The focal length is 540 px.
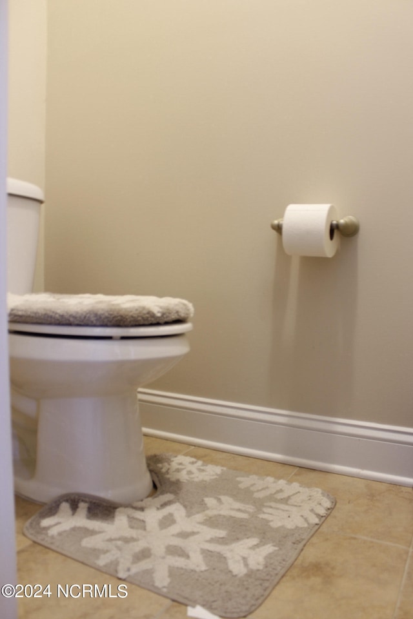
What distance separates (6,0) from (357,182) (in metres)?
0.89

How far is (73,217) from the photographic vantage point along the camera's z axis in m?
1.70

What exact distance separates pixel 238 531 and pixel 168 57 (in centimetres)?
124

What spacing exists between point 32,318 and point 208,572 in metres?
0.54

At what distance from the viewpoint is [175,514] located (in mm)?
1060

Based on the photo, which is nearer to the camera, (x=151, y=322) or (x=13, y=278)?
(x=151, y=322)

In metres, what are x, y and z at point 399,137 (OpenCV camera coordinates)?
(0.44, -0.39, 1.23)

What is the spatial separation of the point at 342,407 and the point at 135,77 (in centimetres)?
109

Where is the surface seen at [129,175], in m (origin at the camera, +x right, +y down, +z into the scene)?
(-0.23, -0.40, 1.60)

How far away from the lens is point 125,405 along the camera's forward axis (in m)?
1.13

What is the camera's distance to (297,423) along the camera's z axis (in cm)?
137

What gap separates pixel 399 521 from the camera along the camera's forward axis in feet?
3.54

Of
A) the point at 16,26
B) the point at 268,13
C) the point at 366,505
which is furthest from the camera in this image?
the point at 16,26

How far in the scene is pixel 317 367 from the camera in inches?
53.3

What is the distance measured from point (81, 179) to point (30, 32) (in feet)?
1.59

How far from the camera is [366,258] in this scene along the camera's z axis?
1.29 metres

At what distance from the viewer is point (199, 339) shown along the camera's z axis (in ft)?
4.99

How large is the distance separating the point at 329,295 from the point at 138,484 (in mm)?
632

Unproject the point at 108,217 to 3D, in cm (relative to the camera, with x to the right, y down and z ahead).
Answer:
(-30, -28, 164)

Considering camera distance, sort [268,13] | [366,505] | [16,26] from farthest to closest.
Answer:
[16,26]
[268,13]
[366,505]

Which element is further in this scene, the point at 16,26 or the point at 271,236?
the point at 16,26

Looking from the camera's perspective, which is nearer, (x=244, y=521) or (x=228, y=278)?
(x=244, y=521)

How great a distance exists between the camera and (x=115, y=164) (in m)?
1.62
